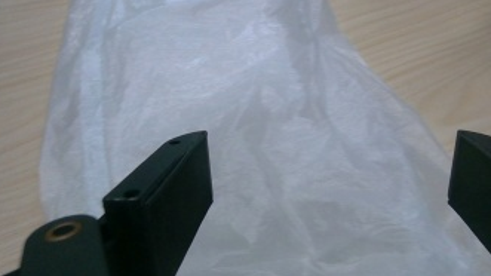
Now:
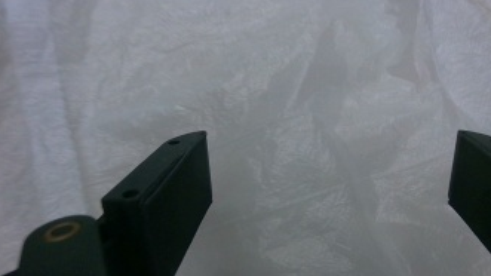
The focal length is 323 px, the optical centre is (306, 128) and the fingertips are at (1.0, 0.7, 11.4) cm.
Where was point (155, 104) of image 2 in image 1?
[157, 136]
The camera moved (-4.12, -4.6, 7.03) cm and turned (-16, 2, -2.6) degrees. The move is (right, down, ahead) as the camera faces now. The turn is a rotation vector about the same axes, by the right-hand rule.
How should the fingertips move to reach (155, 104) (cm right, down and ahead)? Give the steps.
In image 1: (157, 136)
Lens distortion: small
Without the rotation = (157, 136) rotated by (16, -2, 2.6) degrees = (139, 36)
Parallax in y = 36 − 104 = -68 px
Pixels from centre = 36 − 128 = -92 px
Depth = (focal length × move down − pixels from centre × move ahead) ÷ parallax = (323 × (-4.6) − (-92) × 7.03) ÷ (-68) = (-1485.8 − (-646.76)) ÷ (-68) = -839.04 ÷ (-68) = 12.3 cm
Right of the camera = (x − centre x) × depth ÷ focal length = (155 − 306) × 12.3 ÷ 323 = -5.8 cm
Down from the camera = (y − centre y) × depth ÷ focal length = (104 − 128) × 12.3 ÷ 323 = -0.9 cm
Offset = (right, down, depth) − fingertips = (-5.8, -0.9, 12.3) − (1.0, 0.7, 11.4) = (-6.8, -1.6, 0.9) cm
If I closed now, would that point be between the fingertips? no
